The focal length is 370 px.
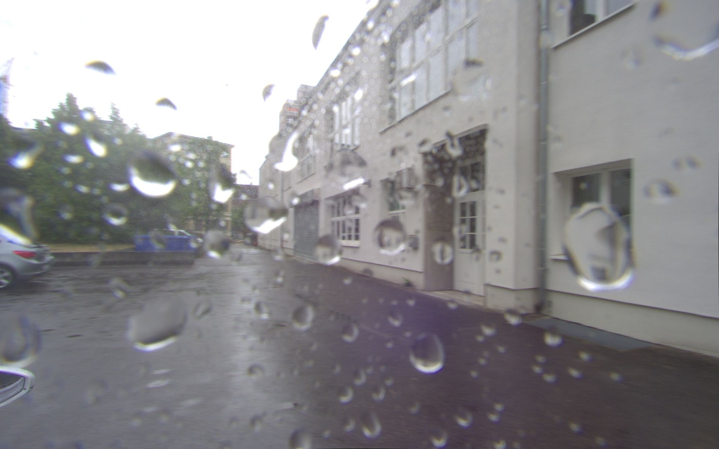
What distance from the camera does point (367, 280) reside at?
11.7m

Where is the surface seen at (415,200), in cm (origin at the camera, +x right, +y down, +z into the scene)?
(149, -80, 994)

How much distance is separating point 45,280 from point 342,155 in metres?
10.8

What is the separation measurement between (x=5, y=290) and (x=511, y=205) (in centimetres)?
1235

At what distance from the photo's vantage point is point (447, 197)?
31.4ft

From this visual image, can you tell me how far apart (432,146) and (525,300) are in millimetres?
4105

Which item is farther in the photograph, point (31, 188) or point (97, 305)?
point (31, 188)

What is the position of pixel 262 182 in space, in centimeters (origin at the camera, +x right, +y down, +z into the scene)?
(-1110, -536, 4172)

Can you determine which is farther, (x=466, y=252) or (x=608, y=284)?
(x=466, y=252)

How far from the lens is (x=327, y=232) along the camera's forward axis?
716 inches

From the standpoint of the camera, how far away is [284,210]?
28.7 m

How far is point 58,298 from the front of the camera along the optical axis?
836 centimetres

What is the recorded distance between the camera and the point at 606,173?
19.9ft

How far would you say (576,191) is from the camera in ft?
22.1

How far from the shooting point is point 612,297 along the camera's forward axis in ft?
18.3

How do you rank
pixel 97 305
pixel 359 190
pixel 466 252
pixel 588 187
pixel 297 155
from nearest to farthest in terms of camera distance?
pixel 97 305
pixel 466 252
pixel 588 187
pixel 359 190
pixel 297 155

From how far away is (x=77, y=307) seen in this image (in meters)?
7.39

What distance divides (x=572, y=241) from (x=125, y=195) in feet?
85.7

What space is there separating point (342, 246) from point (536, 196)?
9726mm

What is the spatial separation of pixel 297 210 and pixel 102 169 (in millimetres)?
12245

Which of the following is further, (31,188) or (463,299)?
(31,188)

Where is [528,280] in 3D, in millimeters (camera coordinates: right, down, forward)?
(3061, 854, 6690)

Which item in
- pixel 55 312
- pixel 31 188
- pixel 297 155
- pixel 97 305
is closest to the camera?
pixel 55 312
